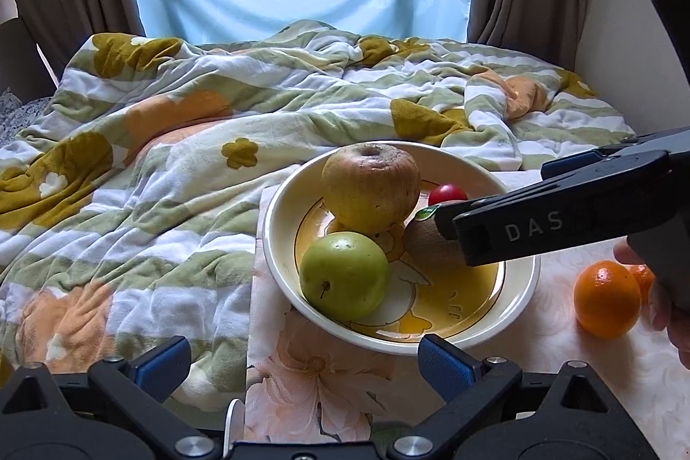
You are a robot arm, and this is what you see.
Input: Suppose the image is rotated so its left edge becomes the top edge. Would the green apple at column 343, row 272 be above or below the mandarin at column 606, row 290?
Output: above
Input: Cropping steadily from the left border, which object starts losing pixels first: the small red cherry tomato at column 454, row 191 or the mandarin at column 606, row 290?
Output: the small red cherry tomato
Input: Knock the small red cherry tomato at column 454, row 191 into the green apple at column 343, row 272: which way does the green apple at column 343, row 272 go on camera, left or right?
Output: left
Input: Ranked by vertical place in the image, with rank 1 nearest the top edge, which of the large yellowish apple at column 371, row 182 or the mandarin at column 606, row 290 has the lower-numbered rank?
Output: the large yellowish apple
